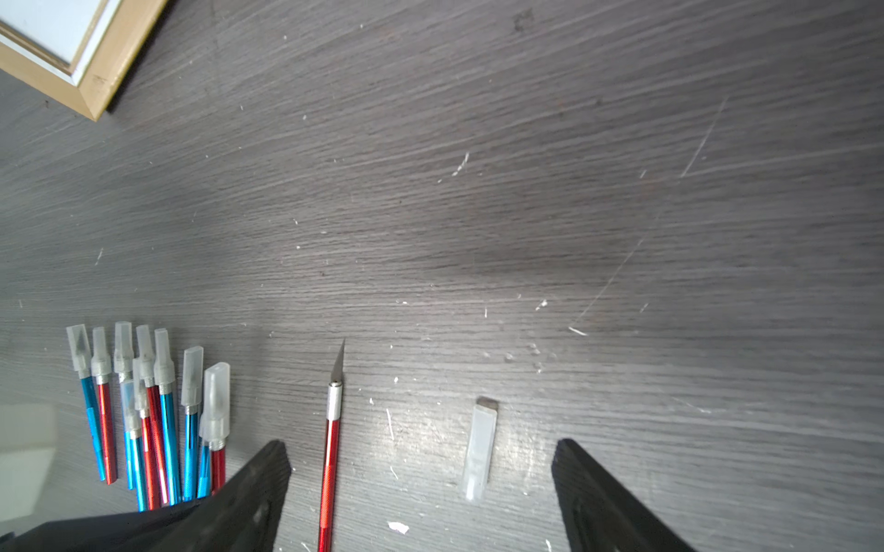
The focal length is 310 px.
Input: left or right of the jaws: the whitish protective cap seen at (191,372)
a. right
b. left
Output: b
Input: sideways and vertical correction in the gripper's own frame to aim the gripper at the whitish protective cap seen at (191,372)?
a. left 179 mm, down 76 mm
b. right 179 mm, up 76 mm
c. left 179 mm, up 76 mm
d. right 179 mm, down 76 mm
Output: a
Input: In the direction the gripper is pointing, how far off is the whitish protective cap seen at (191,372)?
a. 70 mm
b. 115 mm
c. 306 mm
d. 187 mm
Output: b
